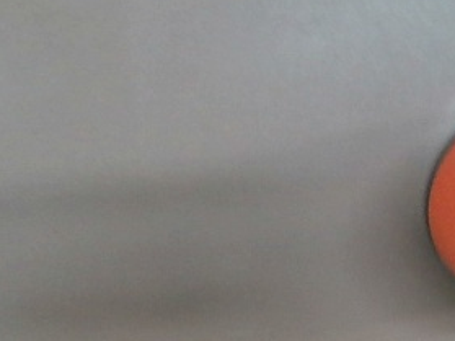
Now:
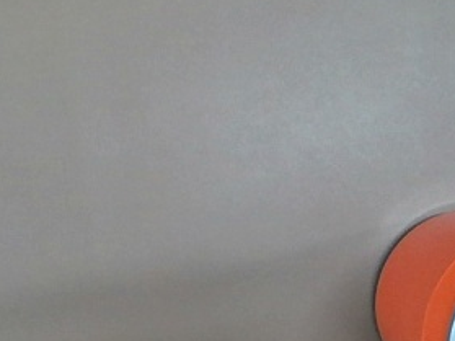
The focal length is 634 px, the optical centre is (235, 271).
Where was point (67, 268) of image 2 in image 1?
[104, 131]
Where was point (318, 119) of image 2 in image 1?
out of view
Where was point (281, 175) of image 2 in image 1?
[343, 45]
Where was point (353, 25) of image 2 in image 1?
out of view
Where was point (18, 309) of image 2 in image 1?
[51, 170]
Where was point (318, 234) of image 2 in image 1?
[377, 115]
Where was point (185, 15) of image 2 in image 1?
out of view
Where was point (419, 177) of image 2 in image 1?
out of view
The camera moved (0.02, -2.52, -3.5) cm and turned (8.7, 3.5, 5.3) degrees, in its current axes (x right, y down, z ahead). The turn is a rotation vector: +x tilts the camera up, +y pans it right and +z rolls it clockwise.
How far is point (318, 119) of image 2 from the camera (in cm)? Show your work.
Match in image 1: out of view, so can't triangulate
Depth ≈ 61.0 cm
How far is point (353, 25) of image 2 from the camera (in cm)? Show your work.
Match in image 1: out of view, so can't triangulate
Depth ≈ 59.7 cm
